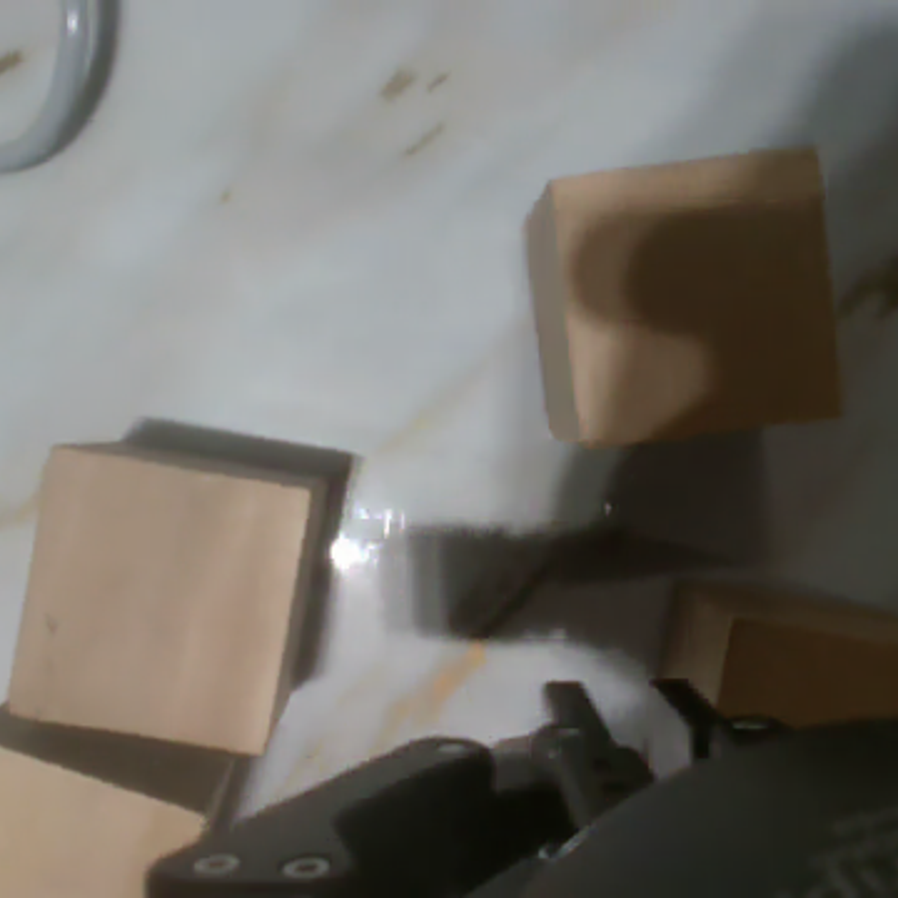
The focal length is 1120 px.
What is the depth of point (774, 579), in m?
0.308
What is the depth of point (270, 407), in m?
0.307
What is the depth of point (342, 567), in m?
0.308
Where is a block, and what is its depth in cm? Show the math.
Location: (677, 258)
Edges: (667, 166), (701, 433)
Apparent span = sqrt((701 - 667)^2 + (433 - 166)^2) = 269 px
True span: about 5.9 cm
Depth = focal length * true span / apparent span = 1120 * 5.9 / 269 = 24.6 cm
